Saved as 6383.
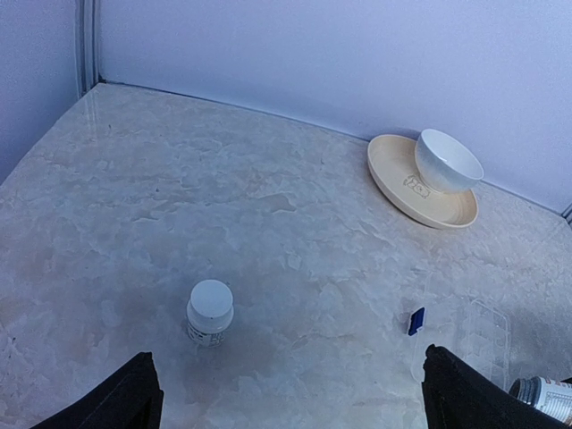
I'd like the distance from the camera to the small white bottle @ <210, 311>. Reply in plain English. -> Close to 0.193 m.
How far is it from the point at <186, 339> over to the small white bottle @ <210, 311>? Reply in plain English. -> Straight line: 0.061 m.
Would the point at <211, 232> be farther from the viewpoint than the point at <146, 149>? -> no
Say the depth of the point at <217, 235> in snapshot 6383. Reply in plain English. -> It's roughly 0.307 m from the lens.
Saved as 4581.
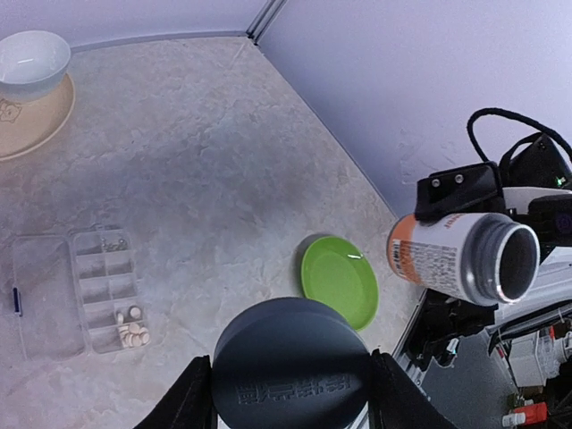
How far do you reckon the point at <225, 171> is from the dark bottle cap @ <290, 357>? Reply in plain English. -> I get 0.395 m.
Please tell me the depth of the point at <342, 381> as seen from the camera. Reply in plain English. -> 0.085 m.
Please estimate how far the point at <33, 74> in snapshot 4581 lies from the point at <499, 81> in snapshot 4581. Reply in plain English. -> Around 0.782 m.
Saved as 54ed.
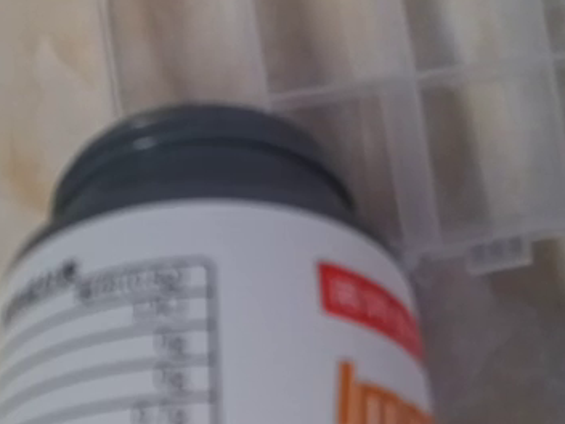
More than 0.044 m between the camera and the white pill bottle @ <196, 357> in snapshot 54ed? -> yes
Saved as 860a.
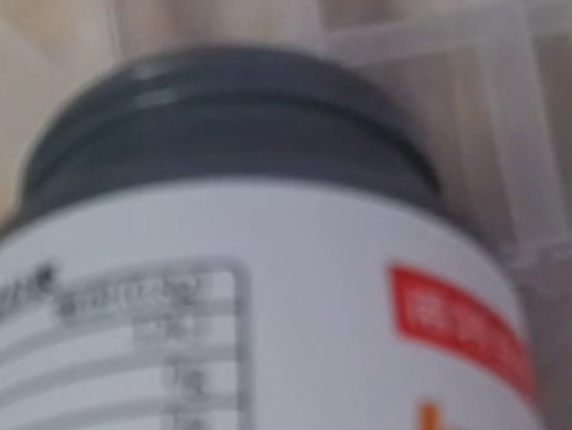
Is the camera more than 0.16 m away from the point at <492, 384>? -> no
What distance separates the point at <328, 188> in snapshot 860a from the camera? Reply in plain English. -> Roughly 0.083 m from the viewpoint.
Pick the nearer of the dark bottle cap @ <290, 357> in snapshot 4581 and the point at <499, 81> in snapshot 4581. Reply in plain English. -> The dark bottle cap @ <290, 357> in snapshot 4581, I think.
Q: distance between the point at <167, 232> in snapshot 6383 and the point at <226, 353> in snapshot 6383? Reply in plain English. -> Roughly 0.129 m in a straight line.
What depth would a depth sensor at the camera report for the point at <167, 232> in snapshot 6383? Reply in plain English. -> The point at <167, 232> in snapshot 6383 sits about 0.291 m away.
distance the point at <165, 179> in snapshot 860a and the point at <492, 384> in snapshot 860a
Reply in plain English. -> The distance is about 0.029 m.
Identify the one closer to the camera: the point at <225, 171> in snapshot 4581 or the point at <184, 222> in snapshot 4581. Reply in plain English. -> The point at <184, 222> in snapshot 4581 is closest.
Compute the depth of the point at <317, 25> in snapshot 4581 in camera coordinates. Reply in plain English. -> It's roughly 0.657 m from the lens.
